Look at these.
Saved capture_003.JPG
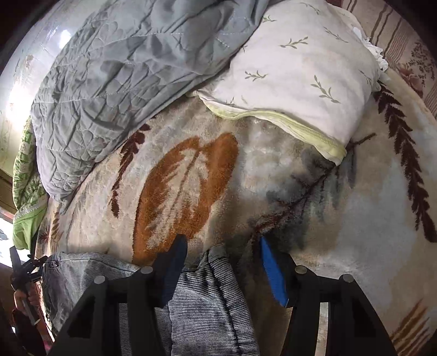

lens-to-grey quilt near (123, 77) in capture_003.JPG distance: 13.6 centimetres
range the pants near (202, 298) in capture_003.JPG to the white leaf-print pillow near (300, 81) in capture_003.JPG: 17.3 centimetres
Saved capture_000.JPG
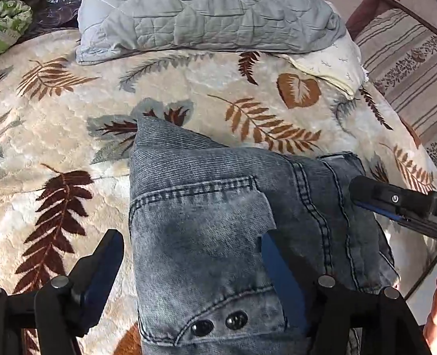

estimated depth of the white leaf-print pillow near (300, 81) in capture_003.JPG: 9.8 centimetres
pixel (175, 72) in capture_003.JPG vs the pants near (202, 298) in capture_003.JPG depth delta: 5.3 centimetres
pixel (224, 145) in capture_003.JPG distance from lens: 16.0 centimetres
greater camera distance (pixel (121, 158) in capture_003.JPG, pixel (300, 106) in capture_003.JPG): pixel (121, 158) in capture_003.JPG
